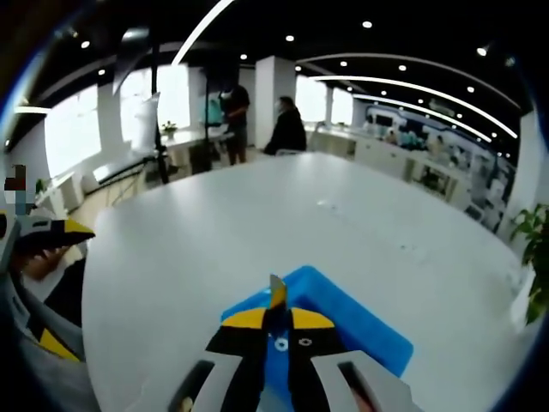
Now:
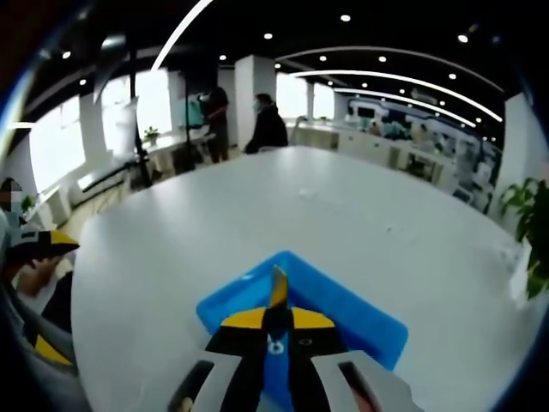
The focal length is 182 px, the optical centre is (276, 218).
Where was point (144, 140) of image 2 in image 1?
[162, 134]
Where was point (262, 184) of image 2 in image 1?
[281, 190]
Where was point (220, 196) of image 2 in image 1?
[239, 199]
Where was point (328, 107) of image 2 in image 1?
[346, 113]
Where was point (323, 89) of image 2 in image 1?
[342, 94]
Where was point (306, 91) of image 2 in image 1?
[326, 95]
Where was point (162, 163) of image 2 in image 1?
[179, 158]
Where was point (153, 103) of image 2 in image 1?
[173, 98]
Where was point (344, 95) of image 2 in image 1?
[363, 102]
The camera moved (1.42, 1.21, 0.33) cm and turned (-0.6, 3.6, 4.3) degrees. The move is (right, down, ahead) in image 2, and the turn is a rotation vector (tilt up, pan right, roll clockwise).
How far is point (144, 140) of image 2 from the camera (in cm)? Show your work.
Same point in image 1: (162, 134)
Lens distortion: too large to triangulate
Depth by eye ≈ 206.6 cm
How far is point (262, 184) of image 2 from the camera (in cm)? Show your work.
Same point in image 1: (281, 190)
Lens distortion: small
Corrected for the turn = (281, 190) rotated by (0.6, -3.6, -4.3) degrees = (267, 188)
Parallax in x = 267 - 262 = 5 px, too small to triangulate
Depth by eye ≈ 51.5 cm
